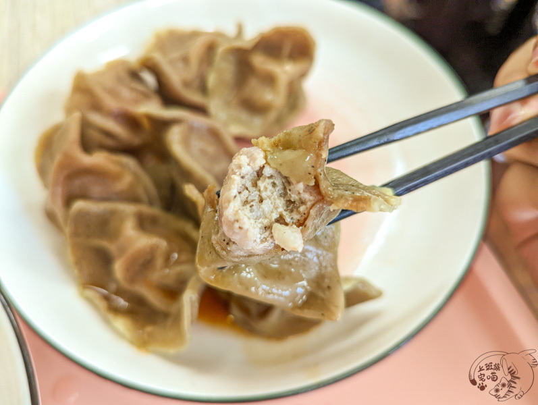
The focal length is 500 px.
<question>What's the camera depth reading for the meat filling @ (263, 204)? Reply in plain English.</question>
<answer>About 12.9 cm from the camera.</answer>
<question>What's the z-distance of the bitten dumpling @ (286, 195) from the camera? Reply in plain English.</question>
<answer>I'd estimate 13.1 cm.</answer>
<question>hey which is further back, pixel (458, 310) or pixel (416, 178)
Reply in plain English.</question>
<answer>That would be pixel (458, 310).</answer>
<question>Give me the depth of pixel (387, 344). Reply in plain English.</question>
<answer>I'd estimate 18.6 cm.</answer>
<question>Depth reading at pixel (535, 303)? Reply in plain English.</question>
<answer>About 18.2 cm from the camera.</answer>
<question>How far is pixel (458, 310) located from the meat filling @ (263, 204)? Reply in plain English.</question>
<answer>The distance is about 10.4 cm.</answer>
